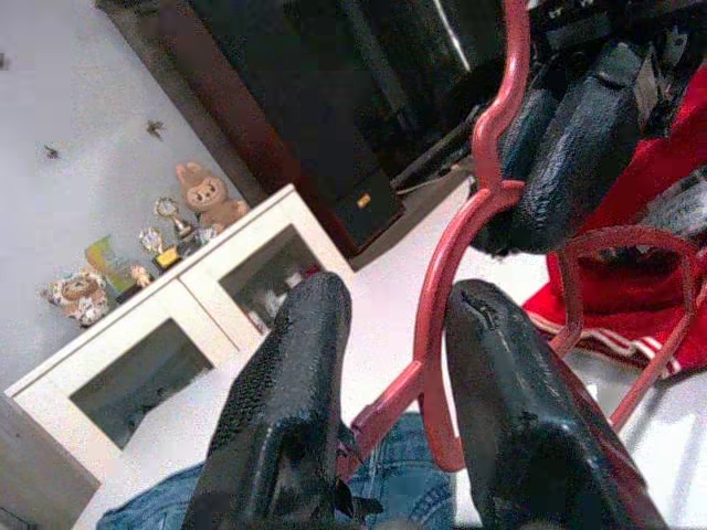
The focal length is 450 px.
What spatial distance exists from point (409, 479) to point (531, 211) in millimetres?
214

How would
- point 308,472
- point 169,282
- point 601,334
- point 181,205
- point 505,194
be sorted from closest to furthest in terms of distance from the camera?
point 308,472, point 505,194, point 601,334, point 169,282, point 181,205

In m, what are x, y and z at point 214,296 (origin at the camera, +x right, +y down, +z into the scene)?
(-0.333, 0.075, 1.044)

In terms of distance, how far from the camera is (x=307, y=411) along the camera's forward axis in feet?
0.199

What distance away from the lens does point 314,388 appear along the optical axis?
0.211 ft

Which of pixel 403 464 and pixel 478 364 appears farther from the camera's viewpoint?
pixel 403 464

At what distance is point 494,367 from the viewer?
2.73 inches

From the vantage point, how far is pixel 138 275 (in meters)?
1.191

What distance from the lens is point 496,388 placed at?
0.221ft

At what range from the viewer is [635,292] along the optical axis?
30.2cm

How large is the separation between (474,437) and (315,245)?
112.5cm

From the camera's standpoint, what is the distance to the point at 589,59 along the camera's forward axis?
0.497ft

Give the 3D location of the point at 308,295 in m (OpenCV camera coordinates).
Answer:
(-0.010, 0.006, 0.089)

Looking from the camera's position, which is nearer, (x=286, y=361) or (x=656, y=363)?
(x=286, y=361)

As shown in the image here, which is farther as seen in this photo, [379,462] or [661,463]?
[379,462]

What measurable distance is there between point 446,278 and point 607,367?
0.238m

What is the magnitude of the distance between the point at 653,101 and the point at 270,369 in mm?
155

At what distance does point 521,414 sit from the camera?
0.061 m

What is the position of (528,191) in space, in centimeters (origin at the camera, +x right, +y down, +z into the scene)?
(4.6, -2.0, 12.1)

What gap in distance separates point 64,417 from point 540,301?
3.068 ft

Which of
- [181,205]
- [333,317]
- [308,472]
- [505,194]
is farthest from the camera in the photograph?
[181,205]

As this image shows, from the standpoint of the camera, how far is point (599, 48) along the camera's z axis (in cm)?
14.9

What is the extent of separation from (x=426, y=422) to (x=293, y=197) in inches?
43.18
